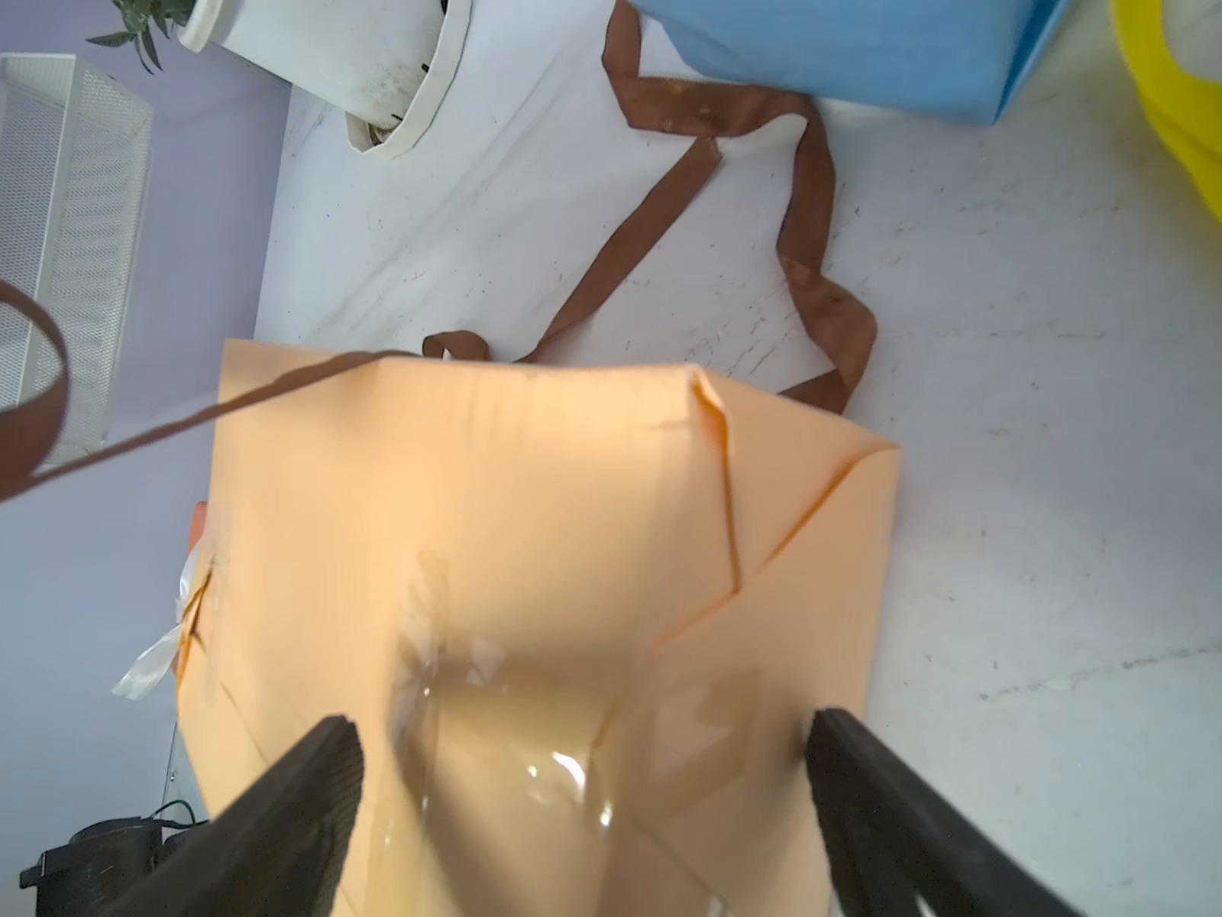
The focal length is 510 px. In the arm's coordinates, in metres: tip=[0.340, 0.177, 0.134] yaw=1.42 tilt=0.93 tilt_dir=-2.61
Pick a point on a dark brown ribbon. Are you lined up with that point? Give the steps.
Dark brown ribbon: at (647, 229)
Where the gripper would land if lowered straight down: (796, 657)
Error right in the picture ≈ -0.053 m
Error up in the picture ≈ 0.177 m
Picture right, in the arm's axes = (cos(yaw), sin(yaw)) = (cos(1.42), sin(1.42)) = (0.150, 0.989)
Picture up, in the arm's axes = (-sin(yaw), cos(yaw)) = (-0.989, 0.150)
Move = error right * picture right + error up * picture up = -0.053 * (0.150, 0.989) + 0.177 * (-0.989, 0.150) = (-0.183, -0.026) m
Goal = tip + move = (0.340, 0.177) + (-0.183, -0.026) = (0.157, 0.151) m
Length of the move = sqrt((-0.183)^2 + (-0.026)^2) = 0.185 m
Lined up (within 0.02 m)? 0.185 >= 0.02, so no
